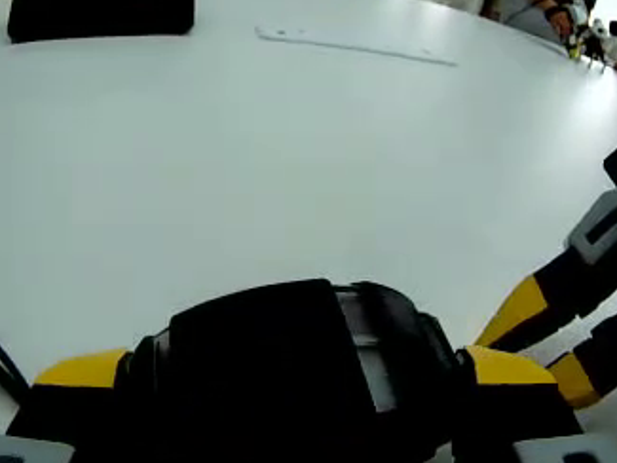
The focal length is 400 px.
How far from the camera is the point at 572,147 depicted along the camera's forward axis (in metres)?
0.427

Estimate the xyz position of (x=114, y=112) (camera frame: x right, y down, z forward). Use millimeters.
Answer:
(-152, -88, 277)

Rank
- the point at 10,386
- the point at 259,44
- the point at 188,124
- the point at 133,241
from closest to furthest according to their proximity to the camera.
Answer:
1. the point at 10,386
2. the point at 133,241
3. the point at 188,124
4. the point at 259,44

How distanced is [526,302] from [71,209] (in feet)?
0.783

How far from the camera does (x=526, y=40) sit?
1.034m

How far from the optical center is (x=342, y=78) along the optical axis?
41.2 cm

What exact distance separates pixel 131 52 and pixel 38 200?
24.0 centimetres

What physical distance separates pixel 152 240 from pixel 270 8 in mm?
535

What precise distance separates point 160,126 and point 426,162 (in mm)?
211

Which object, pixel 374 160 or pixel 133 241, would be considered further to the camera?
pixel 374 160

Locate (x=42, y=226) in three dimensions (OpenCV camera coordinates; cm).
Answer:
(-14.5, 0.3, 18.5)

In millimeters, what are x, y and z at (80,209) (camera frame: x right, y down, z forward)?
(-129, -8, 202)

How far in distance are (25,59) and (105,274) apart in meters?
0.309

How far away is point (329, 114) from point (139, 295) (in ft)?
0.767

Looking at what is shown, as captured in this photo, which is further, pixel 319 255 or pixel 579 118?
pixel 579 118

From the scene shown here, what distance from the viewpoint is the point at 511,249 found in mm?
253

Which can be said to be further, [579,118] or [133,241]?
[579,118]

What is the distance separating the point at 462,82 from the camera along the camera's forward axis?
499 mm

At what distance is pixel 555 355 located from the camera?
190mm

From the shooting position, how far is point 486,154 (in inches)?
13.82

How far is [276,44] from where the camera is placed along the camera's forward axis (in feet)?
1.489

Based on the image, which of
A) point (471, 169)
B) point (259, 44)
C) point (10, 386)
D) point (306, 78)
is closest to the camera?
point (10, 386)

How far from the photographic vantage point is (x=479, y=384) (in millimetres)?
86
